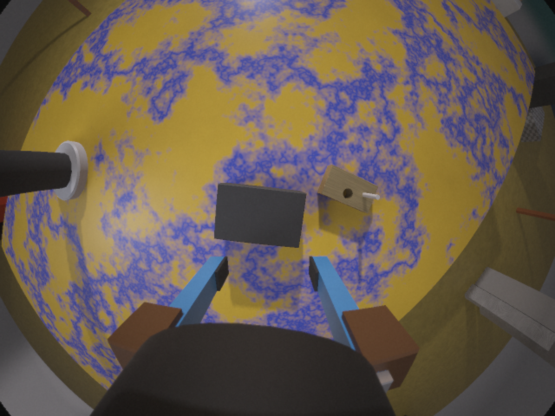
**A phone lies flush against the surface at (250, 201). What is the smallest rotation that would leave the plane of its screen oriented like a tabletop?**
0°

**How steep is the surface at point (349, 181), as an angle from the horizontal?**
0°

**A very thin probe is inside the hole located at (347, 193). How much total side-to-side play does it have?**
0.012 m

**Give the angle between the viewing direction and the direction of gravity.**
8°

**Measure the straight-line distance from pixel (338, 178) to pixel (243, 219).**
0.107 m

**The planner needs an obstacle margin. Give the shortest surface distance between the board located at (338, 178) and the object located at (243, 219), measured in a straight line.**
0.020 m

